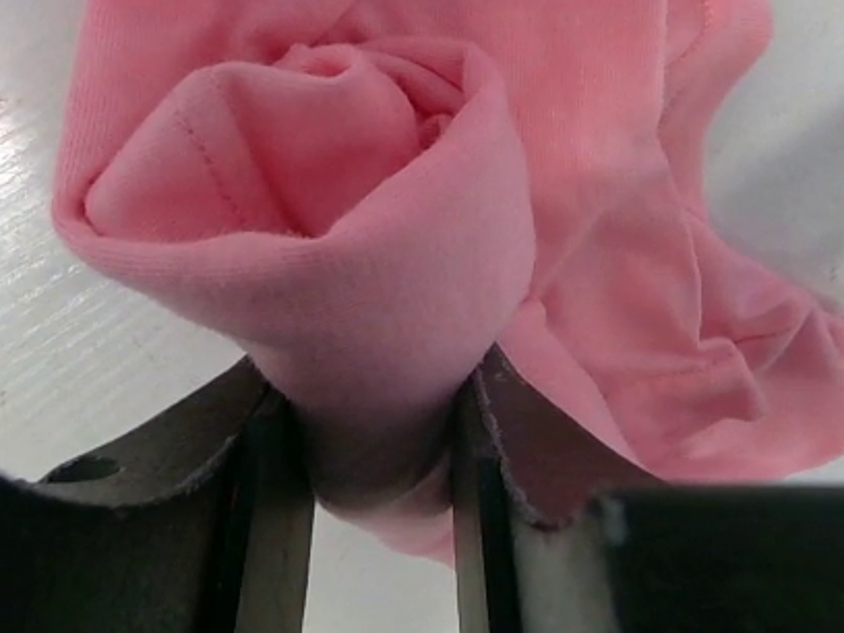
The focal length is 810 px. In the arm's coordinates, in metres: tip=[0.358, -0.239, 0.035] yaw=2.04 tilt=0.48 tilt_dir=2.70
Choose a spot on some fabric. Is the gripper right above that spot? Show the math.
Fabric: at (423, 25)
Going straight down, the gripper lands at: (351, 254)
Offset right in the picture ~ 0.014 m
Offset up in the picture ~ 0.049 m
Picture right, in the arm's axes = (cos(yaw), sin(yaw)) = (cos(2.04), sin(2.04)) = (-0.452, 0.892)
Picture up, in the arm's axes = (-sin(yaw), cos(yaw)) = (-0.892, -0.452)
Move = offset right * picture right + offset up * picture up = 0.014 * (-0.452, 0.892) + 0.049 * (-0.892, -0.452) = (-0.050, -0.010) m
Goal = tip + move = (0.358, -0.239) + (-0.050, -0.010) = (0.308, -0.249) m
Distance to move = sqrt((-0.050)**2 + (-0.010)**2) = 0.051 m
Lined up (within 0.02 m)? 0.051 >= 0.02, so no
